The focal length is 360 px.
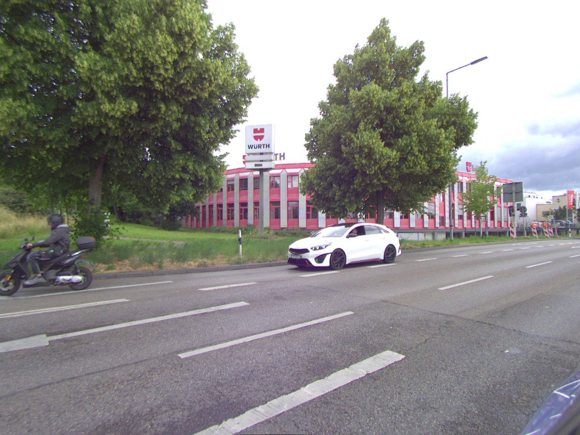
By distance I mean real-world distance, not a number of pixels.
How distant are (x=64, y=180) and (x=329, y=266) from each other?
9111 millimetres

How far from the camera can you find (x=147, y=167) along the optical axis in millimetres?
11163

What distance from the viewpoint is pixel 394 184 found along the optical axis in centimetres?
1813

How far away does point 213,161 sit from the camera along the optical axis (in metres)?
12.6

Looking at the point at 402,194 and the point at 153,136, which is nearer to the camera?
the point at 153,136

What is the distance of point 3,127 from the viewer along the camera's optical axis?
826 cm

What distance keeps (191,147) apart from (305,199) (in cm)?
2770

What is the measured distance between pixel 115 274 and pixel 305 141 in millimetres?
15640

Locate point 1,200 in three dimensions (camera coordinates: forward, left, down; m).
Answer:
(31.83, 26.32, -1.48)

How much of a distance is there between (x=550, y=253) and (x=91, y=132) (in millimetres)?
19179

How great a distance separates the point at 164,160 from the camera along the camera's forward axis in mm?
11426

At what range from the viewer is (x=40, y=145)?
10.4 meters

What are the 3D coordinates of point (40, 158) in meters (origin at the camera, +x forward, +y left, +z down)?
(11.57, 8.27, -1.86)

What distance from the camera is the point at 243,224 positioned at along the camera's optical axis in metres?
42.7

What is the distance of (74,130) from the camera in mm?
10640

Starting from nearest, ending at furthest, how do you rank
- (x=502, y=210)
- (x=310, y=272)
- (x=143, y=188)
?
(x=310, y=272), (x=143, y=188), (x=502, y=210)

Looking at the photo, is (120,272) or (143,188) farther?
(143,188)

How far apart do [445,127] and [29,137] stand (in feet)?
61.4

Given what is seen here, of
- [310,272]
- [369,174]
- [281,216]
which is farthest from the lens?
[281,216]

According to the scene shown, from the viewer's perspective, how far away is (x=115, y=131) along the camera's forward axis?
9.17m

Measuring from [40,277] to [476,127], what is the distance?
1970 centimetres

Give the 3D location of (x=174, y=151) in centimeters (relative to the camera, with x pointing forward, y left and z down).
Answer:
(1139, 370, -203)

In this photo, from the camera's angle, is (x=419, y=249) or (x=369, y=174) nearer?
(x=369, y=174)
